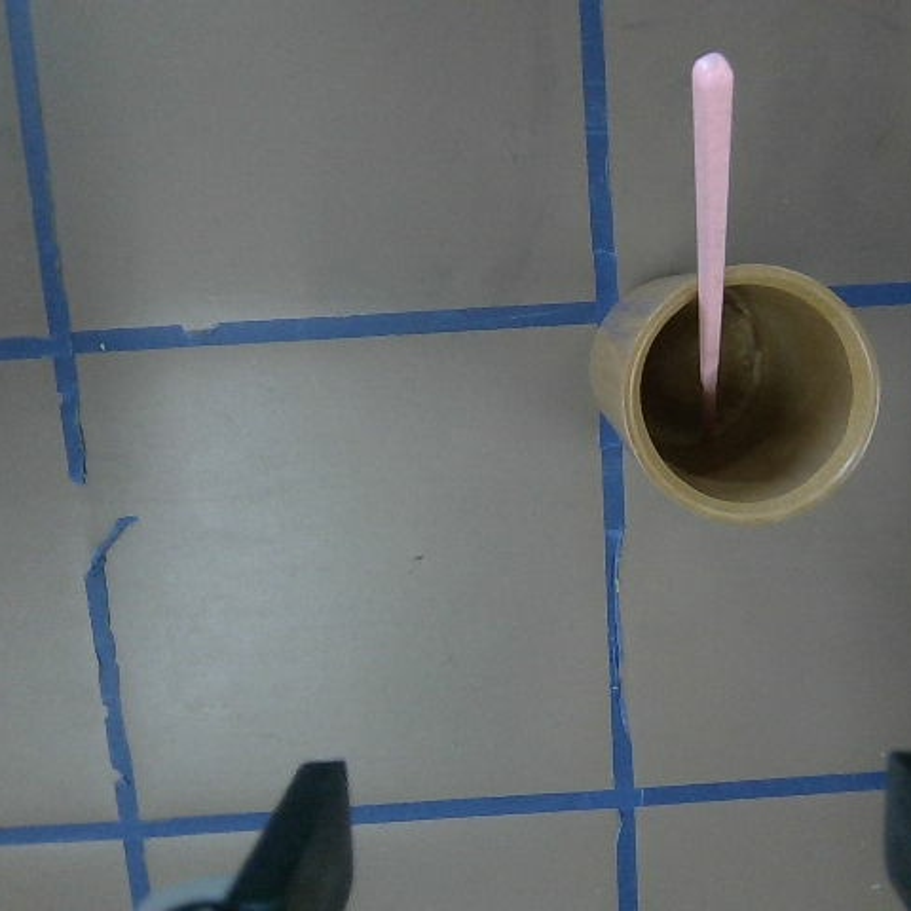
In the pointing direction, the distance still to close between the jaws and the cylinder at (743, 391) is 0.24 metres.
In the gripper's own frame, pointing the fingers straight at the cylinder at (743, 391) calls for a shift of 0.07 metres to the right and 0.06 metres up.
